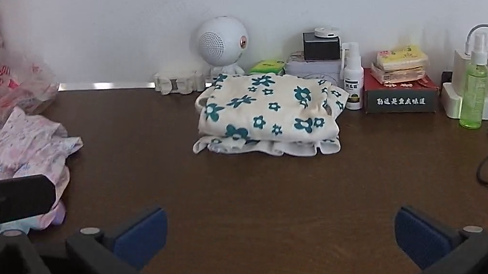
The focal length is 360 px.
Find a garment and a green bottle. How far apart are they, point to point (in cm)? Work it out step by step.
Garment: pixel (275, 114), depth ≈ 41.4 cm
Green bottle: pixel (475, 86), depth ≈ 41.3 cm
Gap across the image ≈ 25.7 cm
Depth gap = 41.4 - 41.3 = 0.1 cm
Total distance = sqrt(gap across the image^2 + depth gap^2) = sqrt(25.7^2 + 0.1^2) = 25.7 cm
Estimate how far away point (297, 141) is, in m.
0.411
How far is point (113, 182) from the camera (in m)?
0.380
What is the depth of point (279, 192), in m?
0.353
